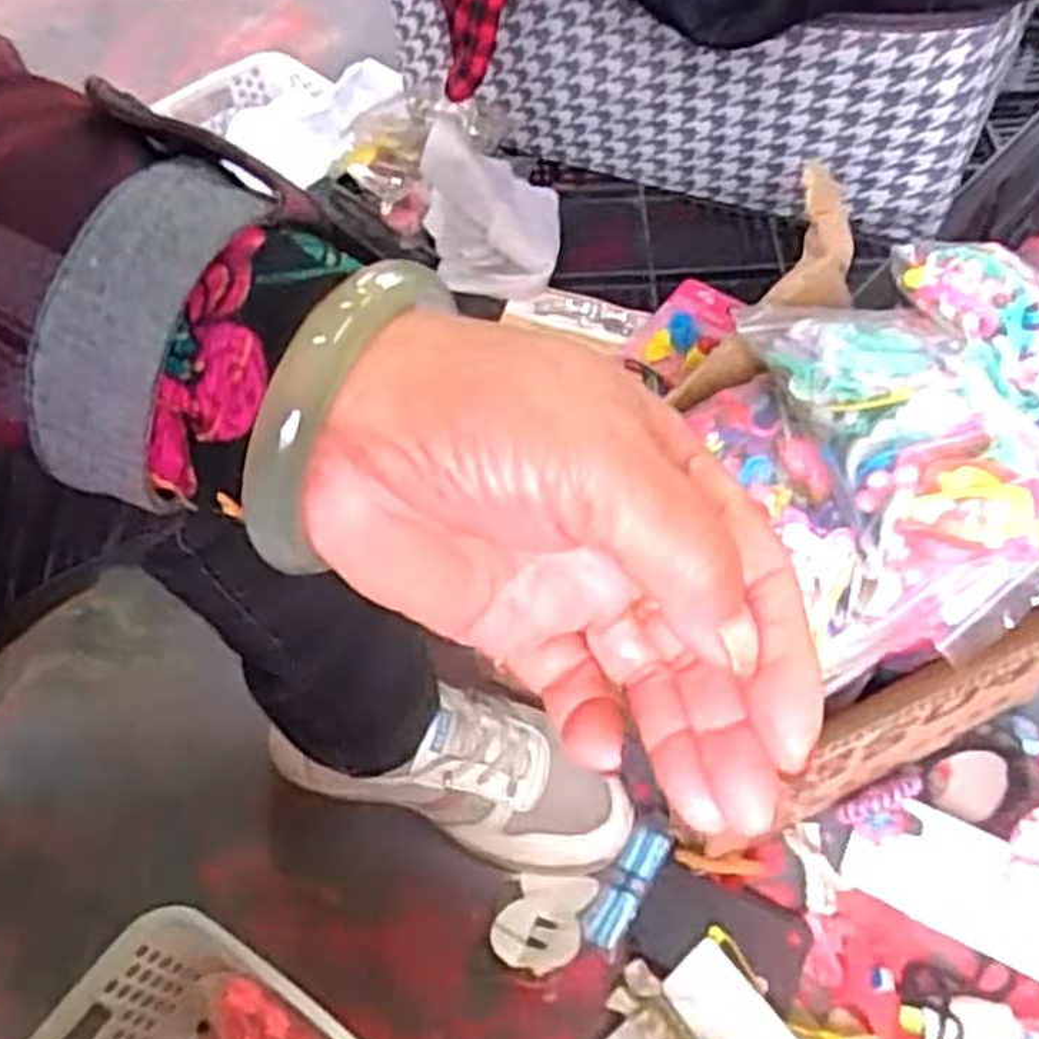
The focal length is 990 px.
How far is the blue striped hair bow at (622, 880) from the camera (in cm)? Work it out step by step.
Opposite edges: (657, 827), (592, 949)
Real size ≈ 8.5 cm
Size in the image = √((657 - 592)² + (949 - 827)²) = 138 px
Depth = focal length × real size / size in the image = 990 × 8.5 / 138 = 61.0 cm
